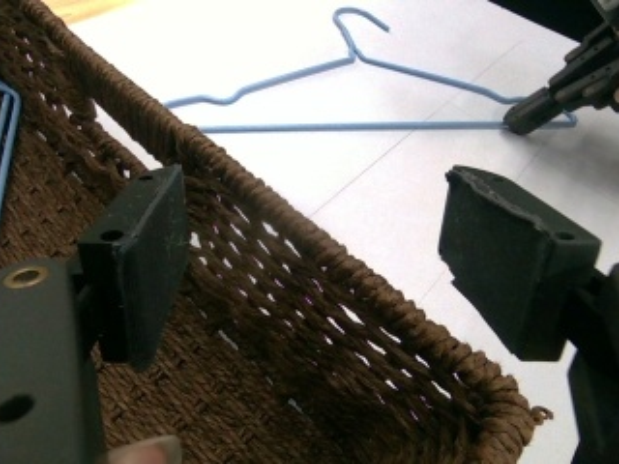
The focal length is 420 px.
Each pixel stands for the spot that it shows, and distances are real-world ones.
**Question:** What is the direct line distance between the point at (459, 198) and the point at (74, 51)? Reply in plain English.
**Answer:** Roughly 18.2 cm.

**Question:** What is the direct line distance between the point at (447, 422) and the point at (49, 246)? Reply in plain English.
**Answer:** Roughly 23.0 cm.

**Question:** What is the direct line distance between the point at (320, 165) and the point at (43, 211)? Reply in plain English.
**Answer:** Roughly 19.2 cm.

